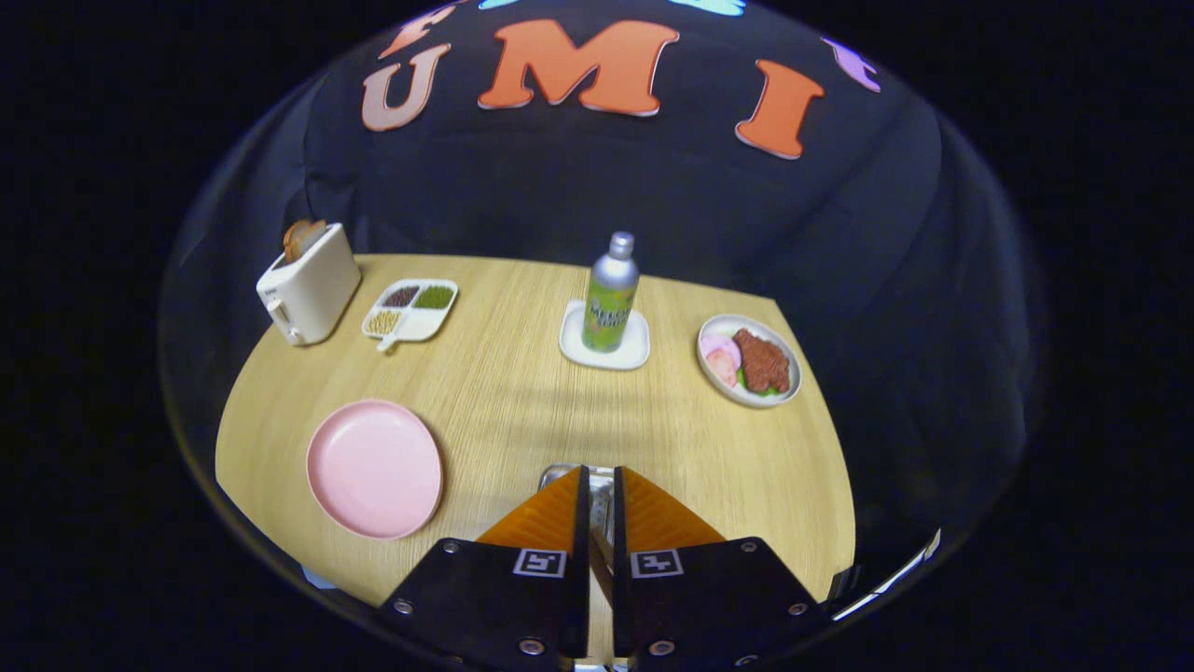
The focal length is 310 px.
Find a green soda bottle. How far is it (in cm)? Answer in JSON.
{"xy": [616, 269], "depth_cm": 33.3}
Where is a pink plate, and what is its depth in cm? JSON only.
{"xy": [375, 477], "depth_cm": 25.2}
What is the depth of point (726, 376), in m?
0.418
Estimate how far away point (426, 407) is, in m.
0.340
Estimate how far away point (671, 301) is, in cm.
55.3
